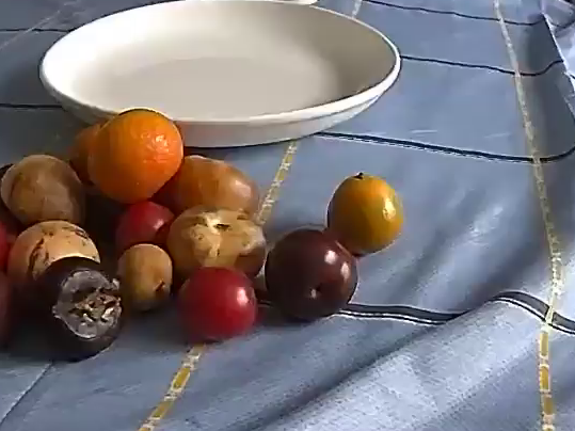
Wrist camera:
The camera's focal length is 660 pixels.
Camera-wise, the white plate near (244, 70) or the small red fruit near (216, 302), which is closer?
That would be the small red fruit.
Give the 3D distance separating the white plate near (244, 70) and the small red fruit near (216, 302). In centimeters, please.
Just about 28.5 cm.
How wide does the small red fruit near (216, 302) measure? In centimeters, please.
Just about 3.3 cm.
